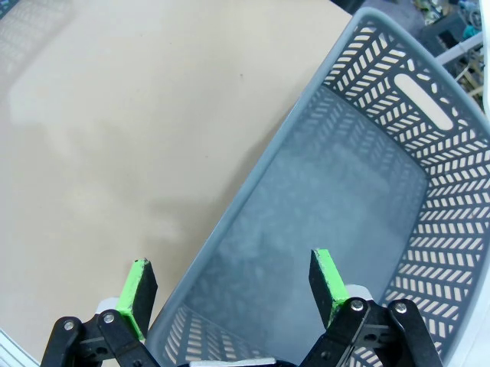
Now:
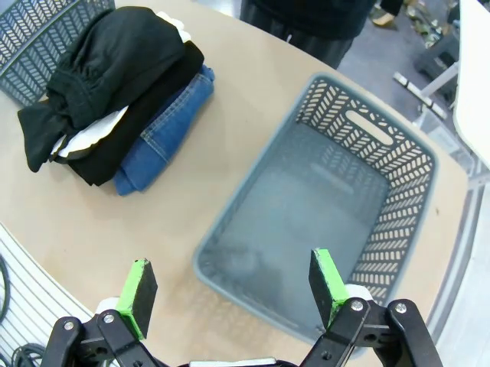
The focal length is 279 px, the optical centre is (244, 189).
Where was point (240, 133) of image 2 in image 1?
[231, 94]
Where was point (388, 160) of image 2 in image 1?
[437, 150]
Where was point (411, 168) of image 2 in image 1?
[466, 165]
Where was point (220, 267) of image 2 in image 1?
[199, 303]
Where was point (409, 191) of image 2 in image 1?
[463, 197]
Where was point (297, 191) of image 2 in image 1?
[315, 186]
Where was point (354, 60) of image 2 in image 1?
hidden
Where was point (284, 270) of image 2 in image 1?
[293, 303]
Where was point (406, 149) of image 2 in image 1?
[467, 139]
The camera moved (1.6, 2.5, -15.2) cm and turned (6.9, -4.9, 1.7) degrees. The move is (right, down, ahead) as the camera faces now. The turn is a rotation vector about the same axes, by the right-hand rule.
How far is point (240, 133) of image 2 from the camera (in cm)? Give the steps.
Same point in image 1: (231, 94)
Lens distortion: too large to triangulate
Estimated depth ~ 44.2 cm
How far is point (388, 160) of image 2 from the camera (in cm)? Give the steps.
Same point in image 1: (437, 150)
Lens distortion: too large to triangulate
Estimated depth ~ 40.6 cm
